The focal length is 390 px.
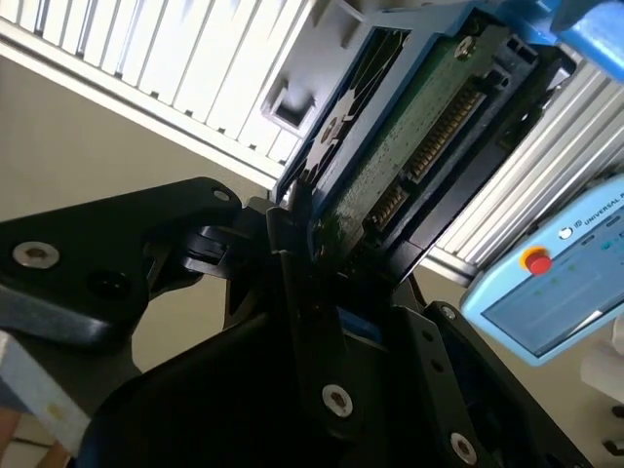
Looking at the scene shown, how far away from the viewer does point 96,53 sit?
40.0 centimetres

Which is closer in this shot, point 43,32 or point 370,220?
point 370,220

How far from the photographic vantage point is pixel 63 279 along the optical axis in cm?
6.2

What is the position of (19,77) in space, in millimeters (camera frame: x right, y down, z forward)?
(-897, -490, 1170)

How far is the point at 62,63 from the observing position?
405mm

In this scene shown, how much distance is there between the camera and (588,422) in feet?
6.586

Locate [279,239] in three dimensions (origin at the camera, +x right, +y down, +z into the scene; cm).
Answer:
(-0.9, 0.1, 10.4)

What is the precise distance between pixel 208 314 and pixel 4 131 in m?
0.956

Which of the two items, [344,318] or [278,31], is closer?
[344,318]

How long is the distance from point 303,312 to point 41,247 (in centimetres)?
4.9

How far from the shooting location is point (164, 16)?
1.265 feet

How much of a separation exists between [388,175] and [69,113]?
4.707 feet

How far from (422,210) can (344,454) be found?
6.0 cm

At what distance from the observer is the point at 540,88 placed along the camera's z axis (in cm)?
8.1

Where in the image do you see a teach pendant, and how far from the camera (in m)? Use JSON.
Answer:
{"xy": [561, 283], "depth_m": 0.534}

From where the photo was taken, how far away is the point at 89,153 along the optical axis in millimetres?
1294

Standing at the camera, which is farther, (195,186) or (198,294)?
(198,294)

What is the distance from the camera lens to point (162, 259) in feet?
0.298
